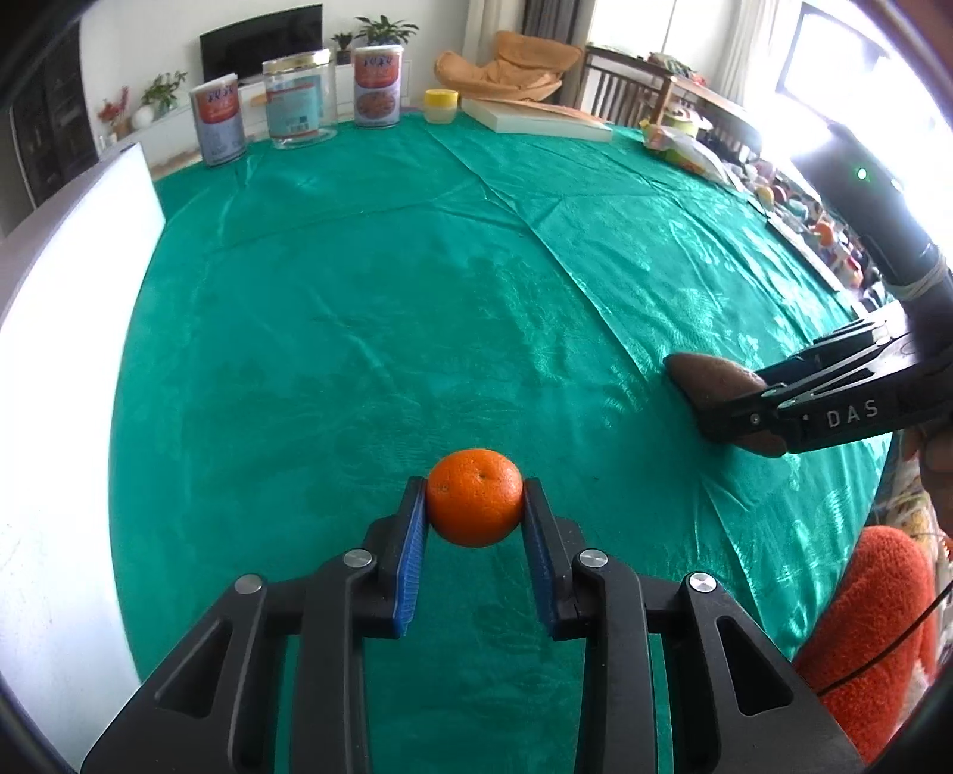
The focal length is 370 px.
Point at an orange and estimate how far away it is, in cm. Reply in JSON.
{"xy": [475, 487], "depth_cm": 10.5}
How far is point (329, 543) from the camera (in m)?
0.128
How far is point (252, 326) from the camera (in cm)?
18.2
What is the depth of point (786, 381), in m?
0.148
